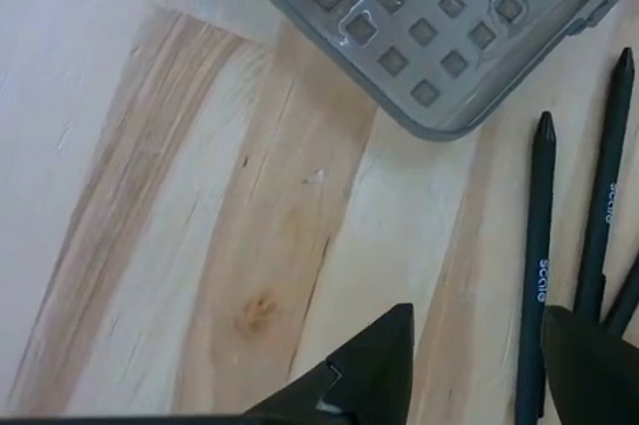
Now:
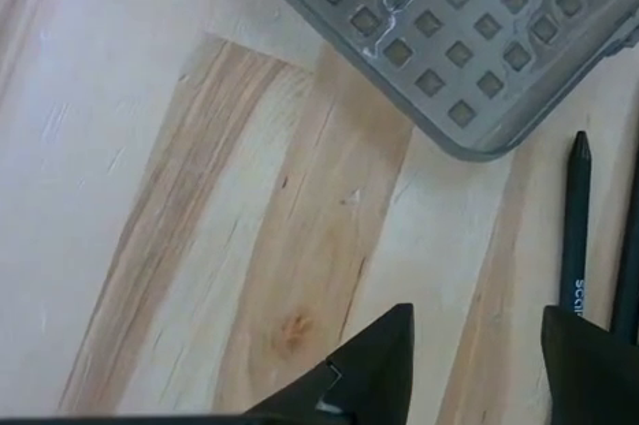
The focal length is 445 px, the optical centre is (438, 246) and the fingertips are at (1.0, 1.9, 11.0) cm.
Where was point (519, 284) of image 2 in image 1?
[484, 264]
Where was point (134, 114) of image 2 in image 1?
[82, 88]
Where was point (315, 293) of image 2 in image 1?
[278, 274]
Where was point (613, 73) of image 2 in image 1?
[578, 52]
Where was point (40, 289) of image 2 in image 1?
out of view
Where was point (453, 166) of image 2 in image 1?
[417, 145]
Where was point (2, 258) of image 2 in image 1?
out of view
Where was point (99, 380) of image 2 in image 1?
[52, 367]
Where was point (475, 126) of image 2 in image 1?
[439, 105]
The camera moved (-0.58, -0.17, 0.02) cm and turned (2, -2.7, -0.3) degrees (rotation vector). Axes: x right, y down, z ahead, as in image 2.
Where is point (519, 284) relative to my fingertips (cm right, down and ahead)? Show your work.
Same point in image 1: (484, 264)
Lens distortion: small
With the camera's turn undone = (484, 264) rotated by (-2, 2.7, 0.3) degrees = (505, 280)
Shift in x = 505 - 519 = -14 px
Pixels from centre = 505 - 438 = 67 px
Depth = (focal length * move right - pixels from centre * move ahead) / shift = (445 * (-0.58) - 67 * 0.02) / (-14) = (-258.1 - 1.34) / (-14) = -259.44 / (-14) = 18.5 cm
Right of the camera = (x - centre x) * depth / focal length = (519 - 438) * 18.5 / 445 = 3.4 cm
Down from the camera = (y - centre y) * depth / focal length = (284 - 246) * 18.5 / 445 = 1.6 cm
From the fingertips = (right, down, depth) - fingertips = (3.4, 1.6, 18.5) - (1.0, 1.9, 11.0) = (2.4, -0.3, 7.5) cm
Between the fingers? no
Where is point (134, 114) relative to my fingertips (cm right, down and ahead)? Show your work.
Same point in image 1: (82, 88)
Lens distortion: small, but the point shifts too little to triangulate reliably
Depth: about 15.9 cm
Right of the camera: about -11.0 cm
Down from the camera: about -4.8 cm
From the fingertips = (right, down, depth) - fingertips = (-11.0, -4.8, 15.9) - (1.0, 1.9, 11.0) = (-12.0, -6.7, 4.9) cm
Between the fingers? no
